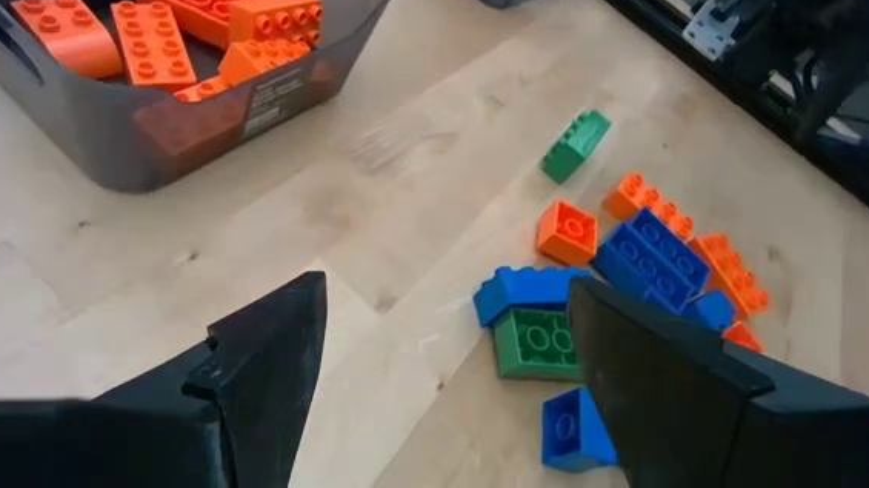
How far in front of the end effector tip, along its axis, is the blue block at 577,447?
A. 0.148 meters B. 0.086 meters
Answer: B.
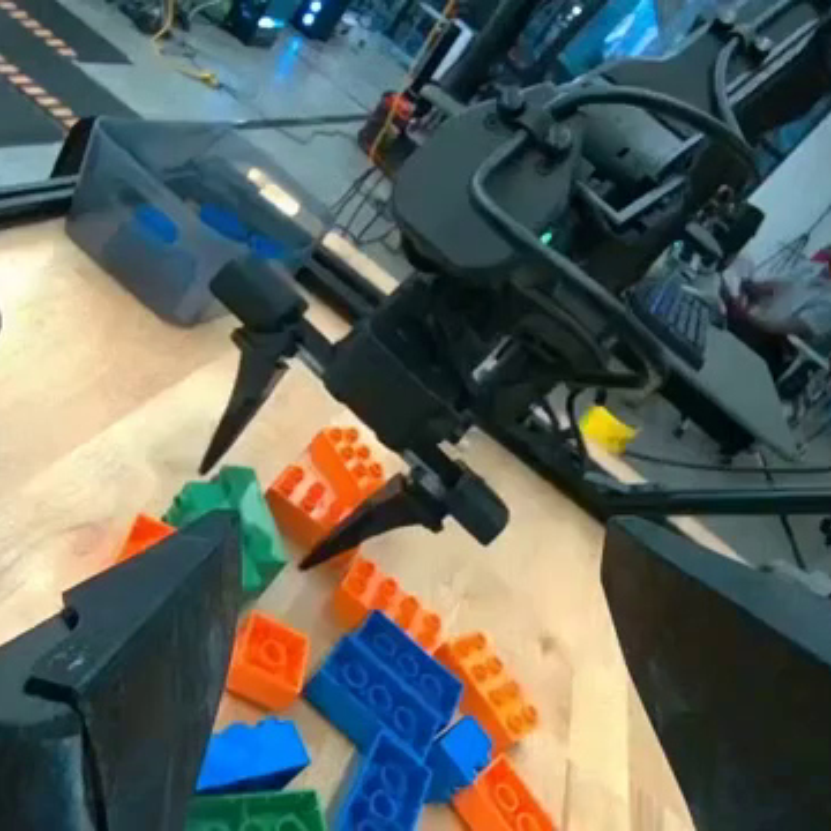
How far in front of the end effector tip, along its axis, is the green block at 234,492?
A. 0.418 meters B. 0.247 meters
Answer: B.
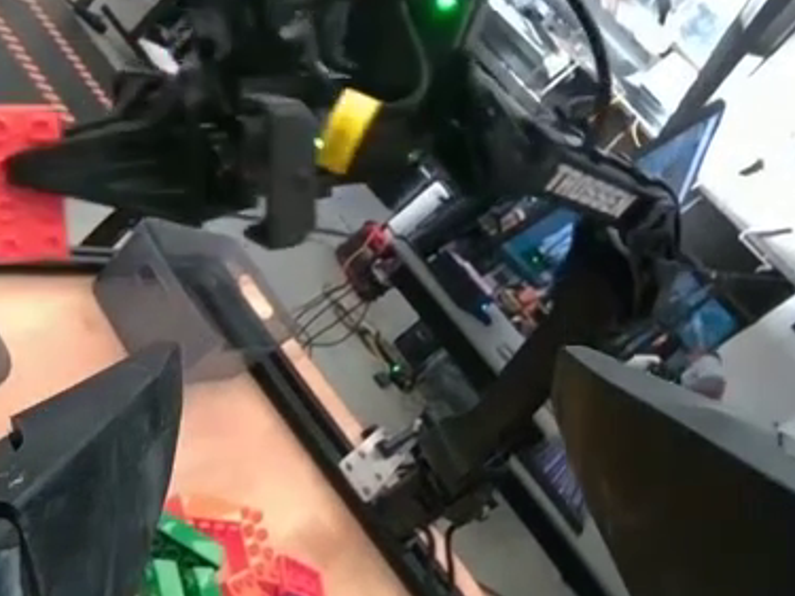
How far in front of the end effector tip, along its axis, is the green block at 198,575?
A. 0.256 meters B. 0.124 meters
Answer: A.
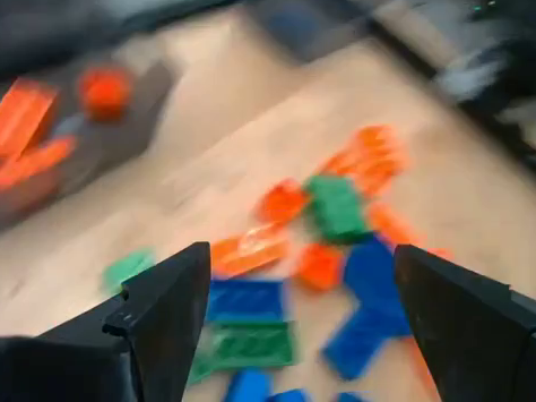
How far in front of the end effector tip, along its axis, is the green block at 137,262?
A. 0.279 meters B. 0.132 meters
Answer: B.
